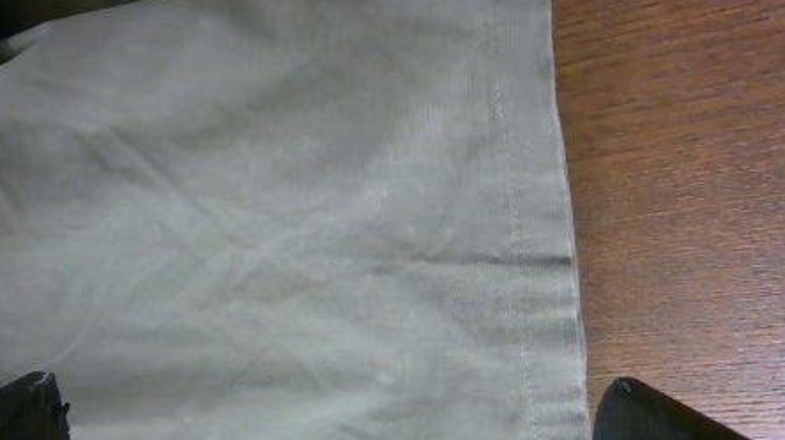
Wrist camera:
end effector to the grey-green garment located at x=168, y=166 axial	6.1 inches
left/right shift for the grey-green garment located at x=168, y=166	2.7 inches left
